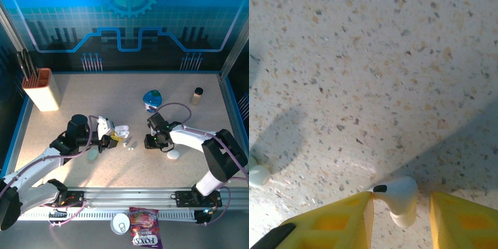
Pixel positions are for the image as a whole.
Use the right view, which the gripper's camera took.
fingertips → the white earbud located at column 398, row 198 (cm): 0.5
